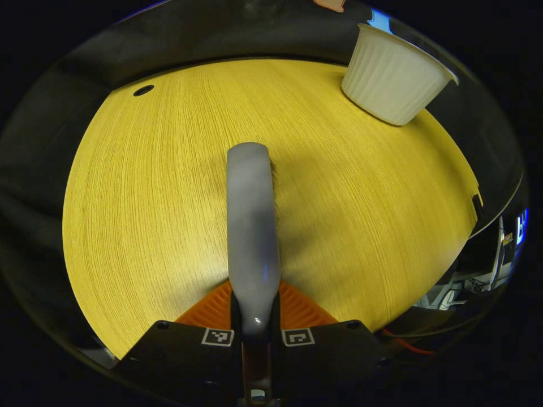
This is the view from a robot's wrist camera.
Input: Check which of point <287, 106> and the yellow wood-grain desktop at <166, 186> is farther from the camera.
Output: point <287, 106>
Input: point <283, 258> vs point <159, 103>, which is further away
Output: point <159, 103>
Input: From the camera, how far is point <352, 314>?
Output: 136 millimetres
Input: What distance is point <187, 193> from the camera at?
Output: 154 millimetres
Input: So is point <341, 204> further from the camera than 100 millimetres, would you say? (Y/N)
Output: Y
